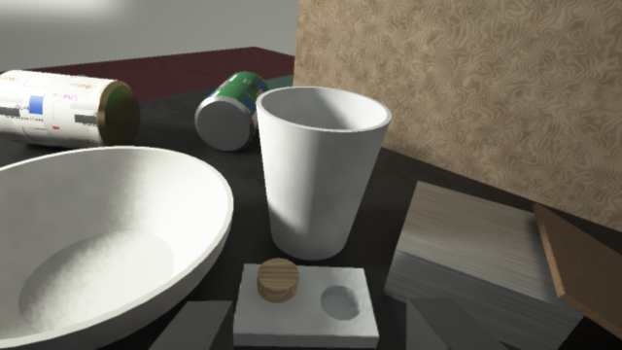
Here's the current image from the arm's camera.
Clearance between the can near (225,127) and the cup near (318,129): 0.106 m
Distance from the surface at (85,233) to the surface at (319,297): 0.175 m
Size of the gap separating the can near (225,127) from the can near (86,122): 0.068 m
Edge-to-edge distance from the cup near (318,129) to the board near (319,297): 0.015 m
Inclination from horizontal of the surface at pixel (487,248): 0 deg
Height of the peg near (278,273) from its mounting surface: 0.011 m
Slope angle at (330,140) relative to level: 83 deg
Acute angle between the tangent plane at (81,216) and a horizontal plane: 41 deg
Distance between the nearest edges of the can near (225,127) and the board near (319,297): 0.176 m
